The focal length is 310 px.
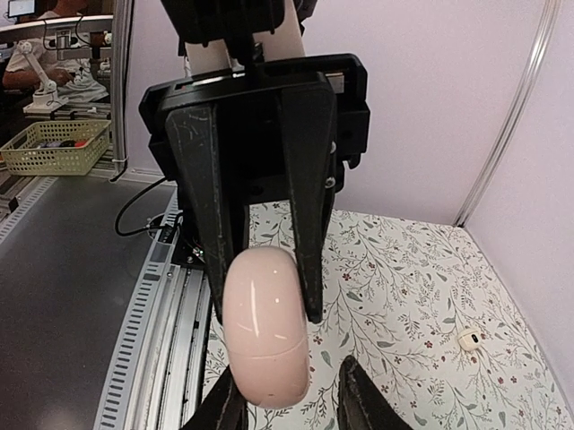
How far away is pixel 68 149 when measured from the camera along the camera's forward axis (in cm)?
60.1

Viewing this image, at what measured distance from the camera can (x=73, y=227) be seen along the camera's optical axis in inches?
20.51

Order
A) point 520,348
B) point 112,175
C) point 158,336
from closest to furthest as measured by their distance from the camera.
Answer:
point 158,336 < point 520,348 < point 112,175

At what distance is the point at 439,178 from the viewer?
809 mm

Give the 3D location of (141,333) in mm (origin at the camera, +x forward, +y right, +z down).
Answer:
(391, -216, 177)

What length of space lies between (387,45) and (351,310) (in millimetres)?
565

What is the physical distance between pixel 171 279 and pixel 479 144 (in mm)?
852

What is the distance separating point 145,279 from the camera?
0.474m

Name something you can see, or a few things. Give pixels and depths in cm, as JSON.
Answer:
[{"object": "earbud", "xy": [466, 339], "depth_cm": 47.1}]

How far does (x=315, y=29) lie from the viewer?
1.858ft

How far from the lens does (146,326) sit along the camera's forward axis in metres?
0.403

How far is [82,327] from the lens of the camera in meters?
0.368

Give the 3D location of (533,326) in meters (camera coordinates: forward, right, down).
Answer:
(0.537, 0.591, 0.273)

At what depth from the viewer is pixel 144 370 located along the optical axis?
1.140 feet

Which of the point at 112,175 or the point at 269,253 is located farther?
the point at 112,175

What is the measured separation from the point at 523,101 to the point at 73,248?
1.143m

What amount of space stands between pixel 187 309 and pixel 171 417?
178 millimetres

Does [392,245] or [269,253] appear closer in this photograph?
[269,253]
